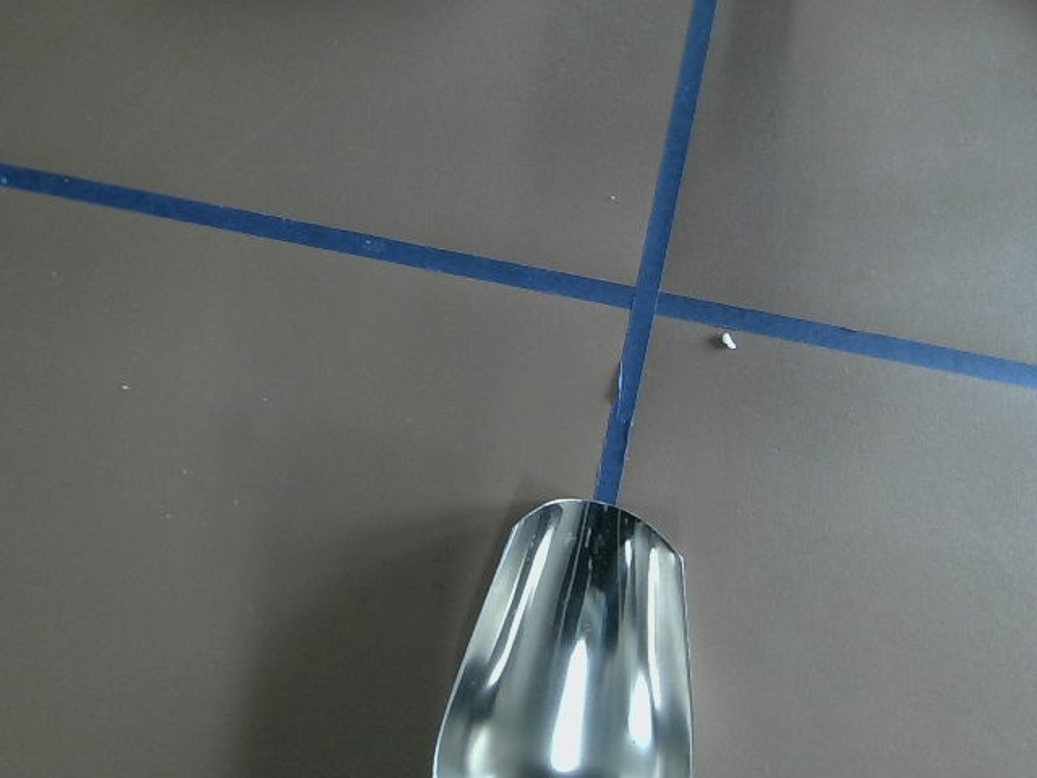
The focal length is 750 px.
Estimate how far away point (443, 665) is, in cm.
31.9
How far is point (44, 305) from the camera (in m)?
0.327
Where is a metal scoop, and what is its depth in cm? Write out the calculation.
Pixel: (574, 679)
Edge pixels: (472, 638), (686, 638)
Size in the image = 686 - 472 = 214 px
Actual size ~ 8.7 cm
Distance = focal length * actual size / size in the image = 750 * 8.7 / 214 = 30.5 cm
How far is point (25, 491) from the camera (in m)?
0.324
